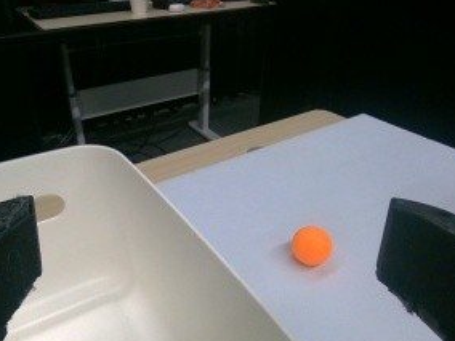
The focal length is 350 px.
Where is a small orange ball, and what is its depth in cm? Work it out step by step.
Location: (311, 244)
Opposite edges: (298, 231), (326, 260)
Size in the image = sqrt((326 - 298)^2 + (260 - 231)^2) = 40 px
Physical size: about 3.9 cm
Depth = focal length * physical size / size in the image = 350 * 3.9 / 40 = 34.1 cm
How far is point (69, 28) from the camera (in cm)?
117.6
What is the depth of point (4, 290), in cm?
7.1
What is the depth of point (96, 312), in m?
0.322
